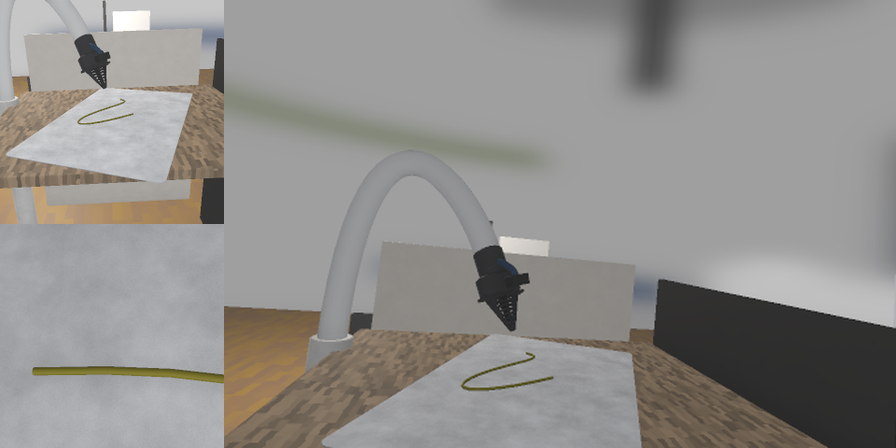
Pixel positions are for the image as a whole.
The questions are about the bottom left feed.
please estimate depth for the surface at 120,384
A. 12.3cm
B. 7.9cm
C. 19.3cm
C
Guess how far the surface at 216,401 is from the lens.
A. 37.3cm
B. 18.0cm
B
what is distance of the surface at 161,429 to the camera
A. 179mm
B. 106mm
A
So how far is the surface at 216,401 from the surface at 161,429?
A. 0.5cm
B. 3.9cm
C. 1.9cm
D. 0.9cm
B
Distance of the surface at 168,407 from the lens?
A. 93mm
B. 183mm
B
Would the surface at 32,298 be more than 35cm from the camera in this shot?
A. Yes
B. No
B
